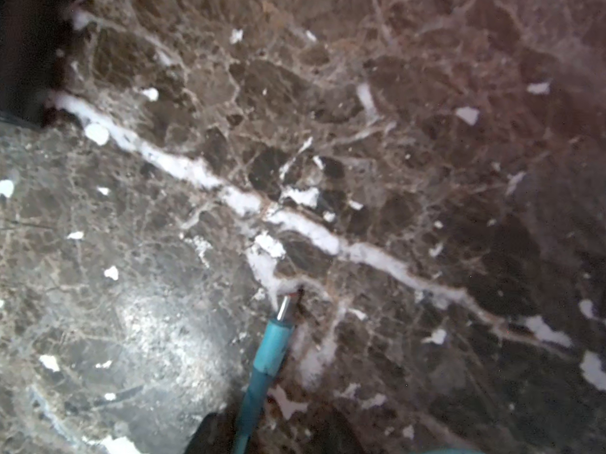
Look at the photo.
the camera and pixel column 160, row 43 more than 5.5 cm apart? yes
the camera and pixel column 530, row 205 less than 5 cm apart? no
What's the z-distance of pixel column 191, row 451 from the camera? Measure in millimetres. It's about 73 mm away.
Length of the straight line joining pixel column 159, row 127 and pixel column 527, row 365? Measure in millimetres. Just about 125 mm.
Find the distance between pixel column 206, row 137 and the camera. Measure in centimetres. Around 10.0 cm.
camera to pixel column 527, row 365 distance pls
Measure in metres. It's about 0.098 m away.
